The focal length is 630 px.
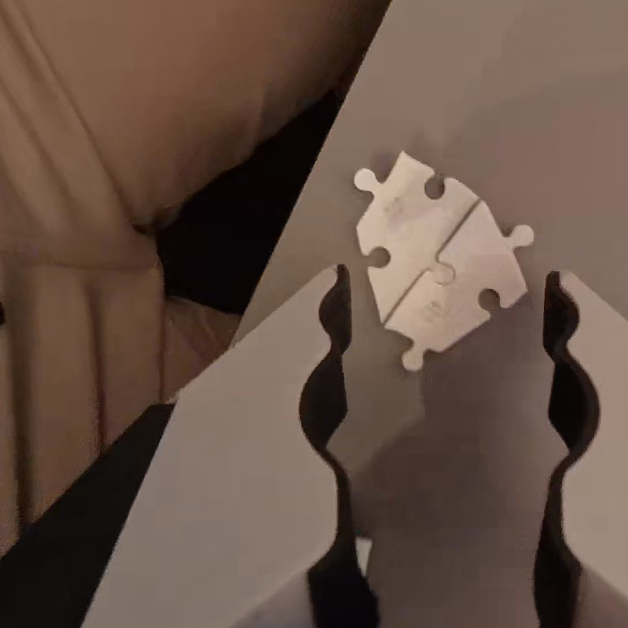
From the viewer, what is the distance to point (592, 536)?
67 millimetres

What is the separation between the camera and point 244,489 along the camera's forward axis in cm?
8.2

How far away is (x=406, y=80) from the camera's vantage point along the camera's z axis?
0.168 metres

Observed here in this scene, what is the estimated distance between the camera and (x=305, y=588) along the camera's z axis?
69mm

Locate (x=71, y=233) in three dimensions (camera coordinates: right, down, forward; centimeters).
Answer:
(-8.7, -3.0, 26.8)

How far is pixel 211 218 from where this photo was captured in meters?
0.350

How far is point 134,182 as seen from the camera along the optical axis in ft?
0.952

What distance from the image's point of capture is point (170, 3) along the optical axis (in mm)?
251

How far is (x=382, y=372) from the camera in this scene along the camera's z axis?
0.556 feet

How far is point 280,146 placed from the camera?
0.335 metres

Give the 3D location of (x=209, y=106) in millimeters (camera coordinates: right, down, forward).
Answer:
(-38, -84, 277)
